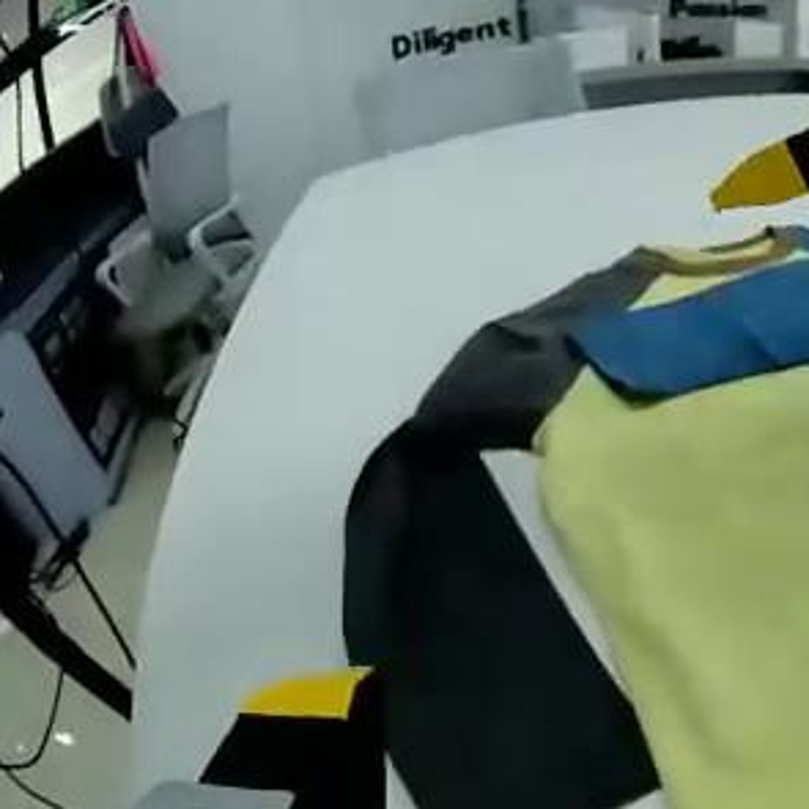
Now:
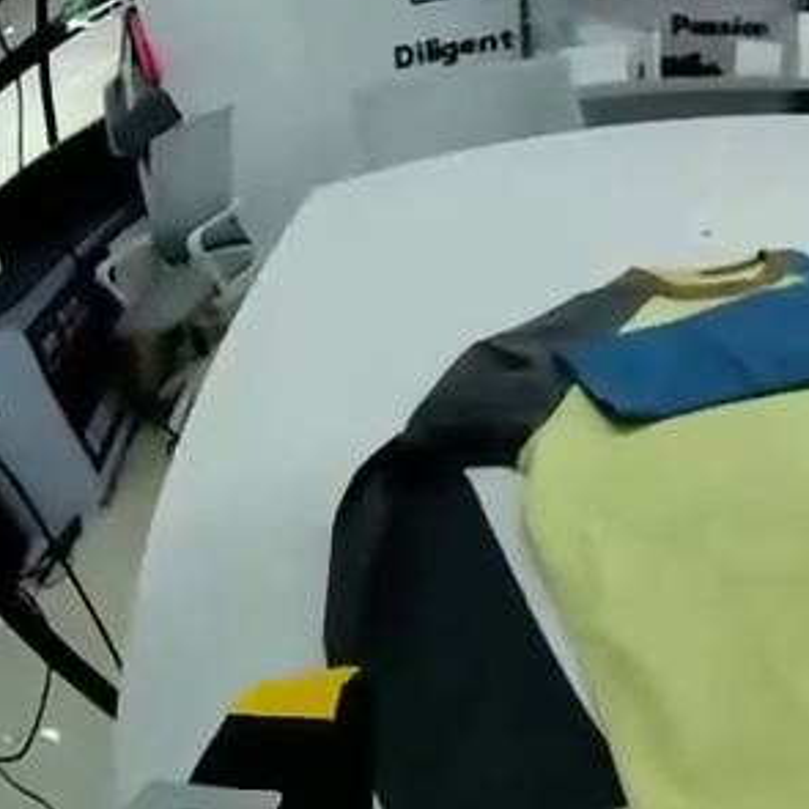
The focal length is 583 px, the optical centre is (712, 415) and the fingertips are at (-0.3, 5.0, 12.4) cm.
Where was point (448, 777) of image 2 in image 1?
[480, 766]
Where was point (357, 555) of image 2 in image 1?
[374, 542]
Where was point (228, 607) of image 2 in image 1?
[243, 600]
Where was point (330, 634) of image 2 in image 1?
[350, 624]
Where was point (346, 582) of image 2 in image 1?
[365, 570]
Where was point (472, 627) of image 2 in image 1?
[496, 611]
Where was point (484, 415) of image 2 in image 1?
[495, 398]
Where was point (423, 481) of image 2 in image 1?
[438, 465]
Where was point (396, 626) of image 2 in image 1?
[420, 612]
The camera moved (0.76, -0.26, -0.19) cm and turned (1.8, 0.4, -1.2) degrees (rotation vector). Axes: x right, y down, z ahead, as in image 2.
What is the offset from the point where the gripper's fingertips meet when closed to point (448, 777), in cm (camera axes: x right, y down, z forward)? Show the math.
In image 1: (480, 766)
Lens distortion: too large to triangulate
Depth ≈ 16.3 cm
Right of the camera ≈ -9.5 cm
Down from the camera ≈ 12.9 cm
Offset = (right, down, depth) − fingertips = (-9.5, 12.9, 16.3) − (-0.3, 5.0, 12.4) = (-9.2, 7.9, 3.9) cm
Would the fingertips close on that exact spot? no
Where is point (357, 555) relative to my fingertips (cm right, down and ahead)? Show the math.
In image 1: (374, 542)
Lens distortion: too large to triangulate
Depth ≈ 22.3 cm
Right of the camera ≈ -16.1 cm
Down from the camera ≈ 6.3 cm
Offset = (right, down, depth) − fingertips = (-16.1, 6.3, 22.3) − (-0.3, 5.0, 12.4) = (-15.8, 1.3, 9.9) cm
Would the fingertips close on that exact spot? no
